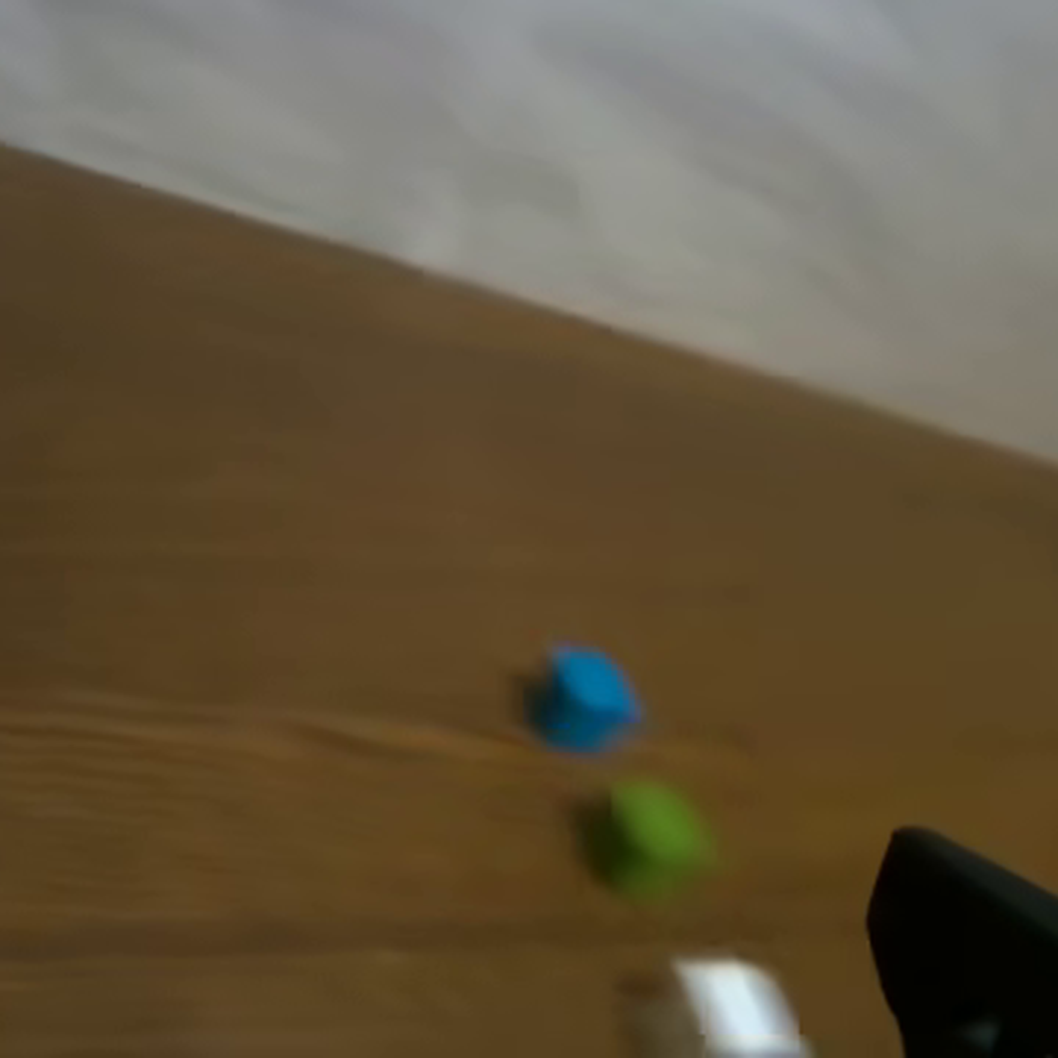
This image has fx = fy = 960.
Were the photo printed and hung upside down on a wall, which of the blue cube seen at (580, 697) or the white cube seen at (742, 1009) would be seen nearer the ceiling?
A: the blue cube
B: the white cube
B
Moving sideways, through which edge could the white cube seen at (742, 1009) leave the frame only after the longer trip: right or left?
A: right
B: left
B
Sorting by position in the frame with the lowest in the image listed first, which of the green cube seen at (650, 839) or the white cube seen at (742, 1009) comes first?
A: the green cube
B: the white cube
B
A tray lid slides in from the camera's right side. Which is hidden last: the blue cube seen at (580, 697) or the white cube seen at (742, 1009)?
A: the white cube
B: the blue cube
B
